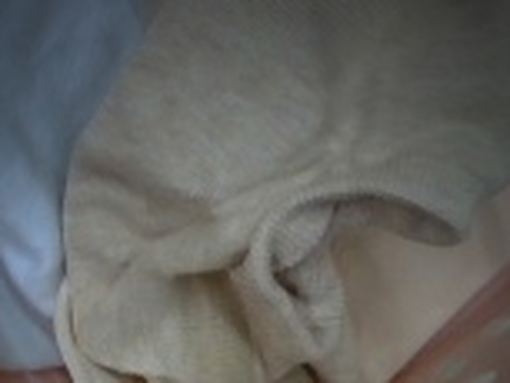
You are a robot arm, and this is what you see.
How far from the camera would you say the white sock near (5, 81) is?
6.2 in
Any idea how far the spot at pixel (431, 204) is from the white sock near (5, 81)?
3.7 in
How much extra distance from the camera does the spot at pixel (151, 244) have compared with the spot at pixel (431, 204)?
1.1 in
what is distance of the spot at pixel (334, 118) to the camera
6.1 in
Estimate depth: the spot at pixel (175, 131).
6.2 in
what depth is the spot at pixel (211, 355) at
6.7 in
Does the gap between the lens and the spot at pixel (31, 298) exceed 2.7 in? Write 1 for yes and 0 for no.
1
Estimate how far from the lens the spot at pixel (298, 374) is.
6.6 in
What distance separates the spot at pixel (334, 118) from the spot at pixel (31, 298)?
3.2 in
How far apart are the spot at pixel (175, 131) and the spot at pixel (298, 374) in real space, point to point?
2.4 in
